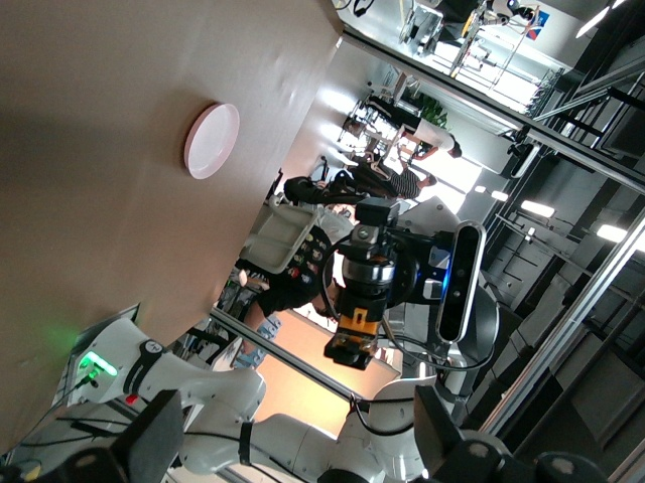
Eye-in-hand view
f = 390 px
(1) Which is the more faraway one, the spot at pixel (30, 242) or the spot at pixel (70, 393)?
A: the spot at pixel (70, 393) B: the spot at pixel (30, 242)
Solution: A
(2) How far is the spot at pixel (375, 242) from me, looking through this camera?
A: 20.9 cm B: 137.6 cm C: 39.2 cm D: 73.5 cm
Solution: C
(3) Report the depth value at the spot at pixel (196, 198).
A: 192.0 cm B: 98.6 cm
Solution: B
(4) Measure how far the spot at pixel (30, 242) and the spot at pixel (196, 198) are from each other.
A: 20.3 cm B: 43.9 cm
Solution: B
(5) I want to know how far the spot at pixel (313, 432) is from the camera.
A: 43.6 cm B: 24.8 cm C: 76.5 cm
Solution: C
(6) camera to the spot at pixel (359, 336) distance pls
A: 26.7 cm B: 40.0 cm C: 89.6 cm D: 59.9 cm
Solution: B
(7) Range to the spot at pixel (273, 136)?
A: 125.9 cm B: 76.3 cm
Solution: A
